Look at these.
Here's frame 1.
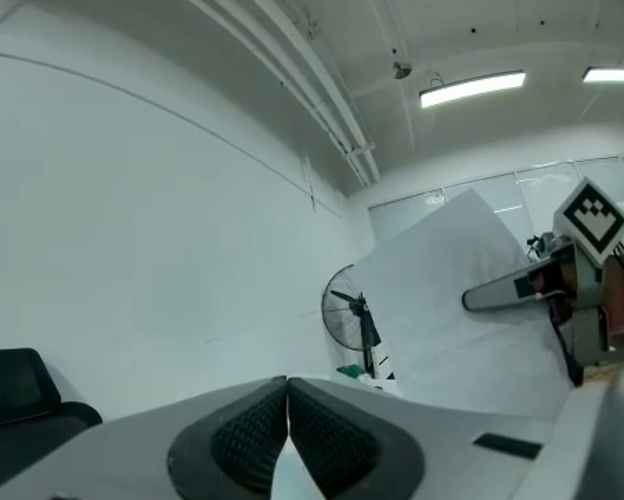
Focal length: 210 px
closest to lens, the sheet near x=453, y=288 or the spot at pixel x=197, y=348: sheet near x=453, y=288
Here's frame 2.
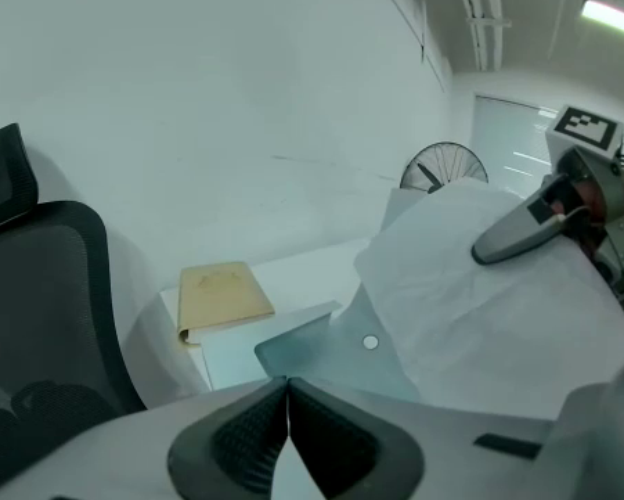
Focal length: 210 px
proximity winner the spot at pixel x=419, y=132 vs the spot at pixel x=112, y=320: spot at pixel x=112, y=320
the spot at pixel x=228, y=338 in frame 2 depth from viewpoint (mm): 249
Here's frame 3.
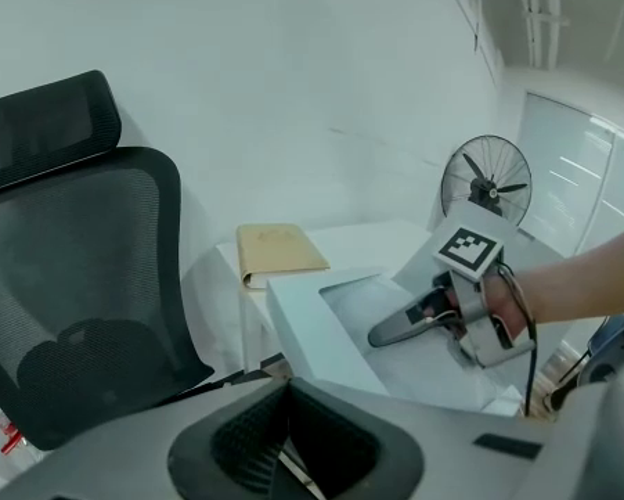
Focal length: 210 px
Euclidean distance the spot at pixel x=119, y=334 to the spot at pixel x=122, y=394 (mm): 142
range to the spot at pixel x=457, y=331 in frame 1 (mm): 215
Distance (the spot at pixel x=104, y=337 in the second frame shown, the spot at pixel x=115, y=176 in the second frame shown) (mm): 316
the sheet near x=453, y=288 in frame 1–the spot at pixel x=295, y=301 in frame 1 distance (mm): 1242
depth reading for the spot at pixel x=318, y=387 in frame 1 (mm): 91
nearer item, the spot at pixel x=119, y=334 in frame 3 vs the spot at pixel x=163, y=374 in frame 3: spot at pixel x=119, y=334 in frame 3
